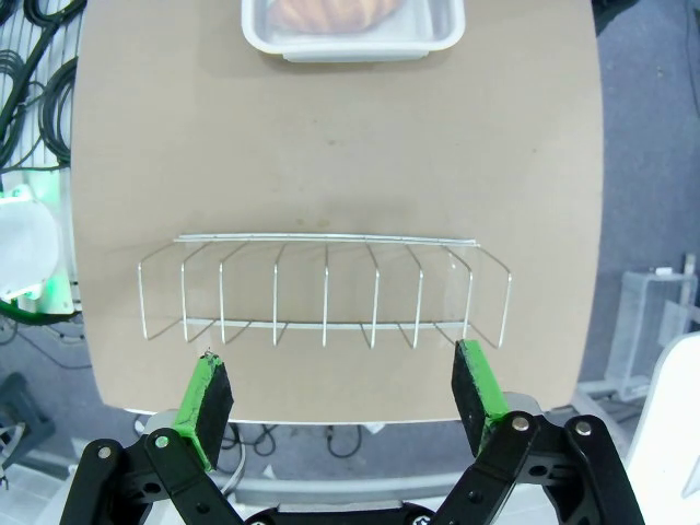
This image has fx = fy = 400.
dist the spot at pixel (x=483, y=168) to the spot at pixel (x=364, y=34) (cm): 18.4
depth of the spot at pixel (x=256, y=389) (cm): 40.9
range to the spot at pixel (x=364, y=34) (cm): 35.4
camera depth of the spot at pixel (x=280, y=486) (cm): 148.9
3D distance between the spot at pixel (x=634, y=200) and the spot at pixel (x=280, y=486) (cm): 188.2
farther of the spot at pixel (x=634, y=200) and the spot at pixel (x=483, y=168): spot at pixel (x=634, y=200)
